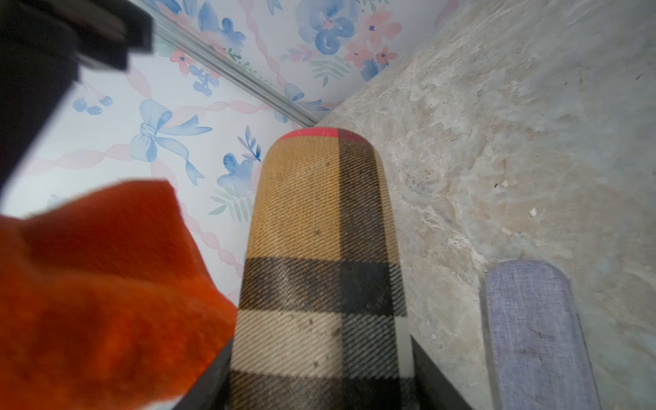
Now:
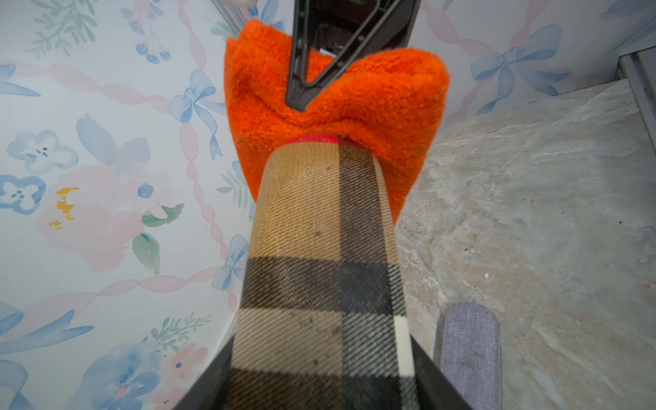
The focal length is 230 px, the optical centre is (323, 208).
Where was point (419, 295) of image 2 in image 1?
[448, 262]
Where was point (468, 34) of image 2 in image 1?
out of view
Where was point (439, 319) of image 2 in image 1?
[480, 289]
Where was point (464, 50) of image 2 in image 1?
out of view
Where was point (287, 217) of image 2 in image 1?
moved
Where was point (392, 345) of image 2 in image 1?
on the gripper
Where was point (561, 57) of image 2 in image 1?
out of view
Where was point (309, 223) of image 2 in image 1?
moved
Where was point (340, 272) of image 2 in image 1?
moved
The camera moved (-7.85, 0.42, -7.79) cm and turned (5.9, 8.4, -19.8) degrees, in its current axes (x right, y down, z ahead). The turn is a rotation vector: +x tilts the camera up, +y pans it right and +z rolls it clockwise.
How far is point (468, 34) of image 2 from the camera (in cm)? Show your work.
In image 1: out of view, so can't triangulate
Depth by eye: about 48.0 cm
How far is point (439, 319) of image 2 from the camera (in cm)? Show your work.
In image 1: (480, 289)
Lens distortion: small, but non-square pixels can throw off triangulation
Depth by eye: about 34.8 cm
